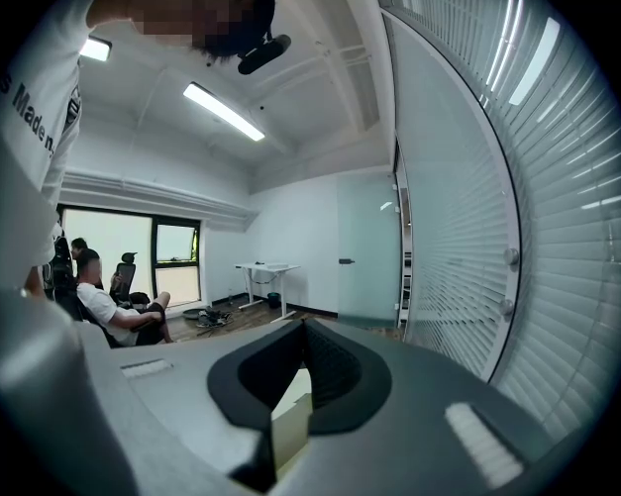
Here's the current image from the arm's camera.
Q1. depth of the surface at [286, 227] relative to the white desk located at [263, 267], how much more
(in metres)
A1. 0.67 m.

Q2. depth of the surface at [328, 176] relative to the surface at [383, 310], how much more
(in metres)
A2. 0.43 m.

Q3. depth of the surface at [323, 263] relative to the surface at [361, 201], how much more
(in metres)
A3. 0.33 m.

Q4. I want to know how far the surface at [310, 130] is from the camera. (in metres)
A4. 2.32 m.

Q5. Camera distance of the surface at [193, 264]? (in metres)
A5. 2.48 m.

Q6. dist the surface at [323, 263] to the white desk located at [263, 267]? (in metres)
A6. 0.93 m.

